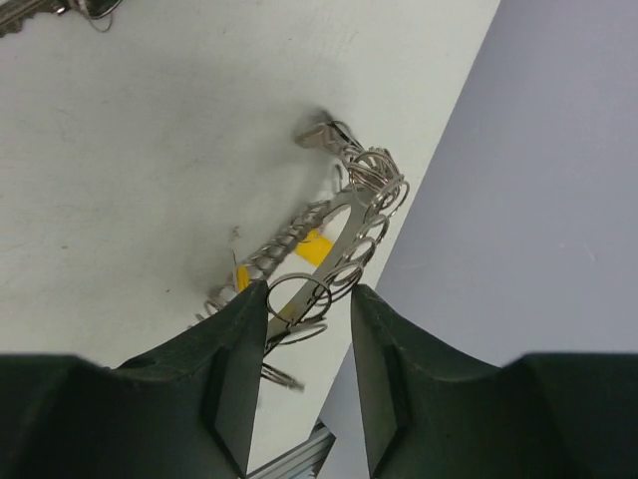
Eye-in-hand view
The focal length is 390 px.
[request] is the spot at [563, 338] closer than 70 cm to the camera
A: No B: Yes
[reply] B
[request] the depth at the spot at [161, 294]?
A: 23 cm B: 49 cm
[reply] A
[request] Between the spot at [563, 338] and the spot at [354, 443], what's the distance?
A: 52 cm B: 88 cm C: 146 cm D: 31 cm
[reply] D
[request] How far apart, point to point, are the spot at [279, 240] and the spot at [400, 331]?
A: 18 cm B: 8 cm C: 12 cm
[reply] A
